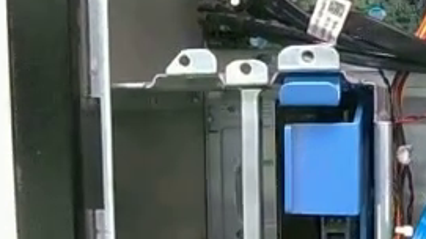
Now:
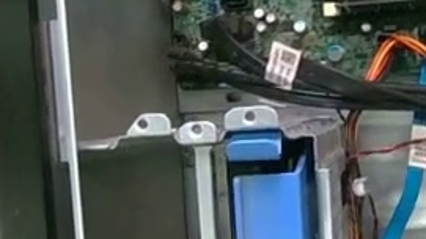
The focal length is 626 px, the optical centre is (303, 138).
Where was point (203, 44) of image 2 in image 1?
[235, 0]
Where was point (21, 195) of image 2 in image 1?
[45, 132]
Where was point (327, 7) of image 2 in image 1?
out of view
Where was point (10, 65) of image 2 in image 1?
out of view
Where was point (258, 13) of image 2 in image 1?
out of view
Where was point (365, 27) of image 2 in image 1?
out of view
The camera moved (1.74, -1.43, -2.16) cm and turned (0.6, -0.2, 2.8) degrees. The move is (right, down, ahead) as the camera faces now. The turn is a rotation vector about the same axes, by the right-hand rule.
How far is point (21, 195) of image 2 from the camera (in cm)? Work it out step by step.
Same point in image 1: (45, 132)
Lens distortion: small
Corrected for the turn = (45, 132) rotated by (-0.6, 0.2, -2.8) degrees = (48, 151)
Parallax in y = 151 - 195 = -44 px
Pixels from centre = 151 - 138 = 13 px
Depth = (focal length * move down - pixels from centre * move ahead) / parallax = (626 * (-1.43) - 13 * (-2.16)) / (-44) = (-895.18 - (-28.08)) / (-44) = -867.1 / (-44) = 19.7 cm
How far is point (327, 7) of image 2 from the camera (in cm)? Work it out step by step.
Same point in image 1: out of view, so can't triangulate
Depth by eye: about 30.9 cm
